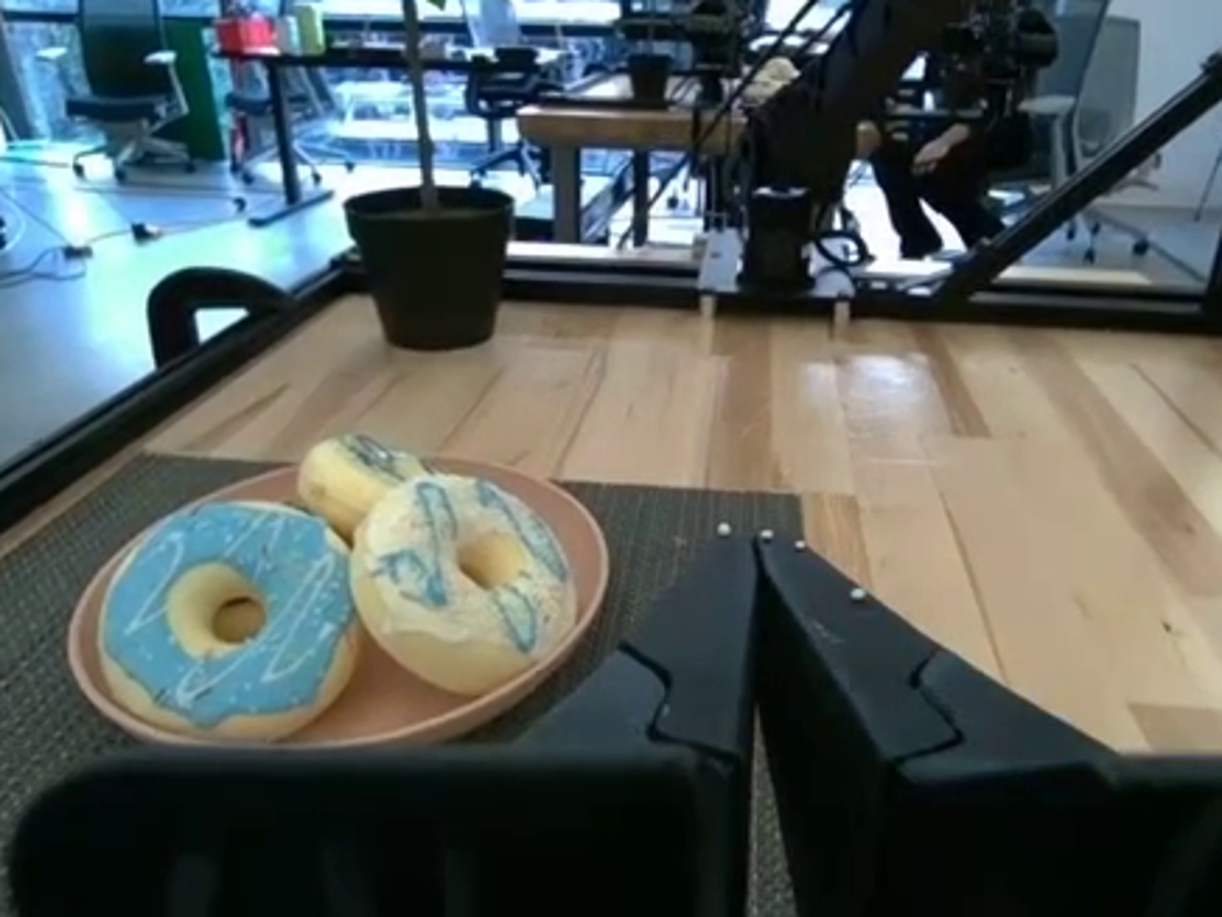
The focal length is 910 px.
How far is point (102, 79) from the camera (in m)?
4.200
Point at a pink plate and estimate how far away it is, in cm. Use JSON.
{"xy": [393, 696], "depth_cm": 31.5}
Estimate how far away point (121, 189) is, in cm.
462.9
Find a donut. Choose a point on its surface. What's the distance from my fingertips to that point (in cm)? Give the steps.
Where the fingertips would meet: at (761, 581), depth ≈ 11.0 cm
Donut: at (231, 637), depth ≈ 30.0 cm
Ahead = object depth - fingertip depth = 30.0 - 11.0 = 19.0 cm
Right of the fingertips ≈ -15.8 cm
Down from the fingertips ≈ 5.3 cm
Total distance = sqrt(ahead^2 + right^2 + down^2) = sqrt(19.0^2 + (-15.8)^2 + 5.3^2) = 25.3 cm
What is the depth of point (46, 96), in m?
4.293
